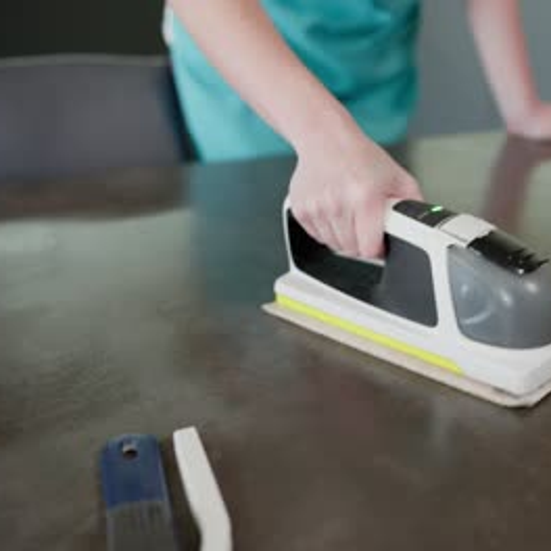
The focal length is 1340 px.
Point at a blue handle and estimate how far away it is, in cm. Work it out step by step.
Pixel: (132, 470)
Edge pixels: (130, 435), (132, 501)
Size in pixels = √((132 − 130)² + (501 − 435)²) = 66 px
Real size ≈ 4.5 cm
Distance from the camera = focal length × real size / size in pixels = 1340 × 4.5 / 66 = 91.4 cm
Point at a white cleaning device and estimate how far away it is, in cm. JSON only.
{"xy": [439, 305], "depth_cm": 101.7}
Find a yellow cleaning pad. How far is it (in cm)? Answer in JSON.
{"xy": [426, 366], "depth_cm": 101.9}
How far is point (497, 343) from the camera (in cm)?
99.5
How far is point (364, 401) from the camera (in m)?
0.977
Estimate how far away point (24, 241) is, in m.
1.252
